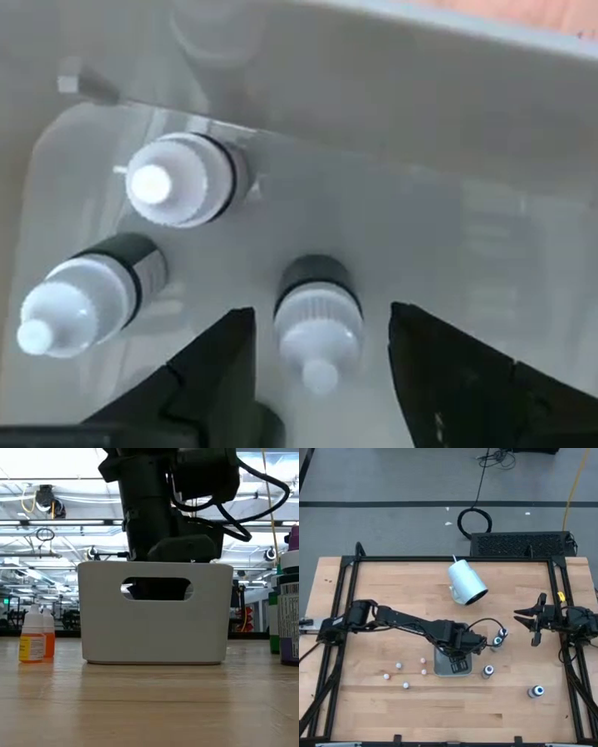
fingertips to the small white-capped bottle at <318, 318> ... 2.8 centimetres.
